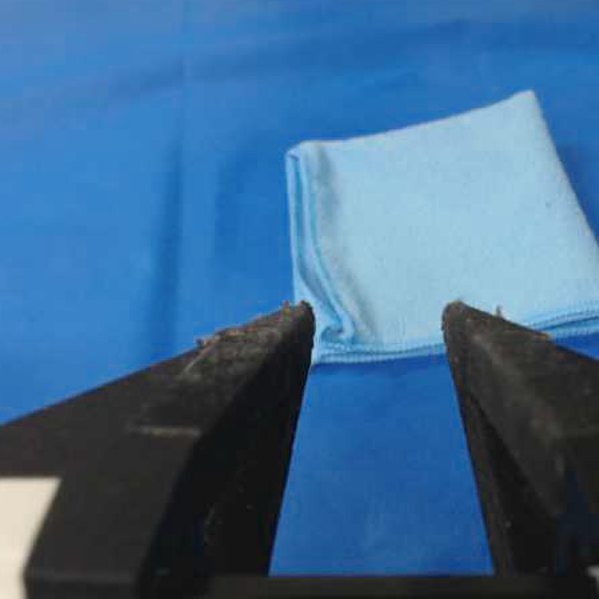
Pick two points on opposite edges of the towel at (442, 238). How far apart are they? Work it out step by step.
Real size ≈ 14.0 cm
Opposite edges: (294, 272), (579, 207)
Apparent size = √((579 − 294)² + (272 − 207)²) = 292 px
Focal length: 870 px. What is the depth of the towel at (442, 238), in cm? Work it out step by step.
Depth = focal length × real size ÷ apparent size = 870 × 14.0 ÷ 292 = 41.7 cm
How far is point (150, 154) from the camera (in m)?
0.503
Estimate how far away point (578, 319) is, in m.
0.384
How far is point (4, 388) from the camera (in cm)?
39.1
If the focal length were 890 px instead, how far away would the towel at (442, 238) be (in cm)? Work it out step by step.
Depth = focal length × real size ÷ apparent size = 890 × 14.0 ÷ 292 = 42.7 cm
